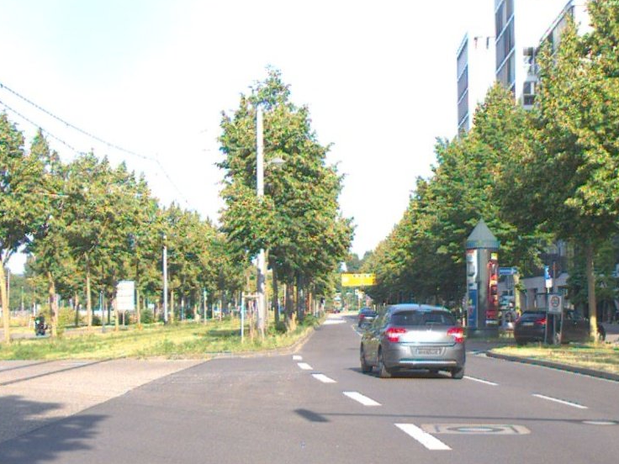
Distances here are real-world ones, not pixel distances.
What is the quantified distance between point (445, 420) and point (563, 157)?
20444 millimetres

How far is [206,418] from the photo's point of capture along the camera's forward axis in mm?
18145

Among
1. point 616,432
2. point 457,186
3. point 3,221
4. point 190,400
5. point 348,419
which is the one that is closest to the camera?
point 616,432

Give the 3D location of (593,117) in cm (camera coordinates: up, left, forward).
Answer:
(289, -750, 3591)

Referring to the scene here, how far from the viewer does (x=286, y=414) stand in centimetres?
1872

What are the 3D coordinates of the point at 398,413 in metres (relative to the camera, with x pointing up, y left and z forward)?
(-2.43, -1.24, 18.96)

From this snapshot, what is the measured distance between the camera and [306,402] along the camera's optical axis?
21.0m

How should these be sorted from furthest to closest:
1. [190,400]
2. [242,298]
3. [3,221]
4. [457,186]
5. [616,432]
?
[457,186] > [3,221] > [242,298] > [190,400] > [616,432]

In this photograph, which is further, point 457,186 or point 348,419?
point 457,186

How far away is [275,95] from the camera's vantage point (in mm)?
59214

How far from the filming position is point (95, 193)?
77065 mm

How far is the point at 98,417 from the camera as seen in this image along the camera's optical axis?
18165 mm

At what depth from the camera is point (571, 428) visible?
56.0 feet

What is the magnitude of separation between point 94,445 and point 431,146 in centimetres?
5426

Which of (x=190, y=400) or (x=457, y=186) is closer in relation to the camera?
(x=190, y=400)

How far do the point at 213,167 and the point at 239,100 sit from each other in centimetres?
317

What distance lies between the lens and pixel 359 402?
68.9 ft

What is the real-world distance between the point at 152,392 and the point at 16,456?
969 cm

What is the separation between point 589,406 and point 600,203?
16.6 m

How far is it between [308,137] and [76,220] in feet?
78.2

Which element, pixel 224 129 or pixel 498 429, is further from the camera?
pixel 224 129

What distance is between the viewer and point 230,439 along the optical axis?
1522cm

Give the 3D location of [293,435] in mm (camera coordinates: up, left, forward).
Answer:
(-2251, 186, 15686)
